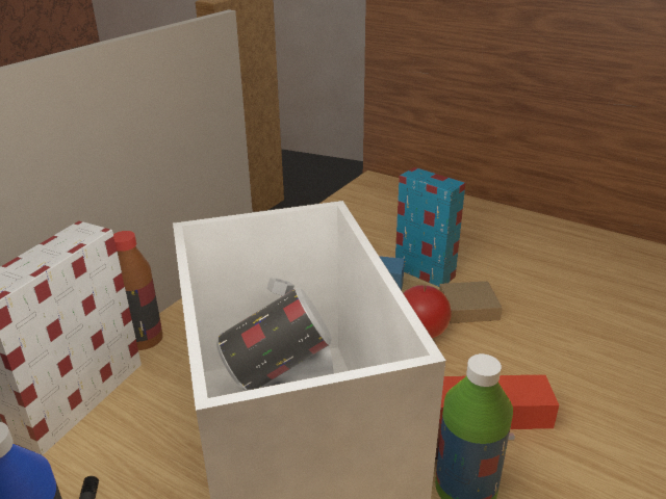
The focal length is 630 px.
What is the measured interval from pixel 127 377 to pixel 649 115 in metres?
0.886

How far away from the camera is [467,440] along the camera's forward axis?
1.950ft

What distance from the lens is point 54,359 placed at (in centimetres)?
69.7

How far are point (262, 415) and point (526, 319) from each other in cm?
54.3

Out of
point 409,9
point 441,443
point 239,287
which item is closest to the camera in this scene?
point 441,443

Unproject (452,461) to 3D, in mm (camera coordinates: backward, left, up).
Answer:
(-620, -116, -207)

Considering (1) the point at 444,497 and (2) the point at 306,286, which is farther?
(2) the point at 306,286

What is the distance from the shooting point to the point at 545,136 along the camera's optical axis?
1128 millimetres

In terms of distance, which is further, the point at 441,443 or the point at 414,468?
the point at 441,443

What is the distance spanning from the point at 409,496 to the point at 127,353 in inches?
16.13

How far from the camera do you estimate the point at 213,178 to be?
59.09 inches

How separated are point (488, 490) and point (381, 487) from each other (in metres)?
0.127

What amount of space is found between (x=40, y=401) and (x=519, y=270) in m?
0.720

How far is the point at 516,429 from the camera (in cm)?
73.9

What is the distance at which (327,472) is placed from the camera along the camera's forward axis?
0.544 meters

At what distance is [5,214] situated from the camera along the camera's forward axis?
42.39 inches

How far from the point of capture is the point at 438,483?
2.159 ft

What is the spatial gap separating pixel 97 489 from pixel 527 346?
1.846 ft

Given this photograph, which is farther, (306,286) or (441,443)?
(306,286)

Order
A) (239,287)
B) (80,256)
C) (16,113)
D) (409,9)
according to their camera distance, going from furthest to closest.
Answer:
(409,9), (16,113), (239,287), (80,256)

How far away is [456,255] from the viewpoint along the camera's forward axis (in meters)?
0.988

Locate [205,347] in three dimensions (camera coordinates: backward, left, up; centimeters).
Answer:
(-80.5, 16.2, -12.5)

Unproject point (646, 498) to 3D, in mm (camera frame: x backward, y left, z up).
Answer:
(-657, -325, -258)
